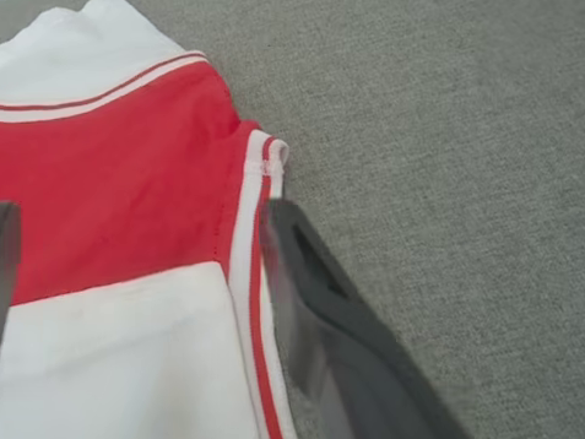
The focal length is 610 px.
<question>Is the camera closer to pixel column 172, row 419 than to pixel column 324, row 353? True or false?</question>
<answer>false</answer>
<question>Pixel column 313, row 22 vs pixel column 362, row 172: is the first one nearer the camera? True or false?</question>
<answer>false</answer>
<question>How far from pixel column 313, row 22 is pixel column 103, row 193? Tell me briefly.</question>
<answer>5.1 inches or so.</answer>
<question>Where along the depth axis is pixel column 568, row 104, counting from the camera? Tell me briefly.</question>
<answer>Estimated at 9.0 inches.</answer>
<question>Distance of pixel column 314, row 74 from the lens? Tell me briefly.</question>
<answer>Approximately 10.2 inches.</answer>
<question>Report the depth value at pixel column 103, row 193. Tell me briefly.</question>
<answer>I'd say 8.9 inches.</answer>
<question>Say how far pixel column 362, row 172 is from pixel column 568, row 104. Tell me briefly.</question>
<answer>approx 2.9 inches</answer>
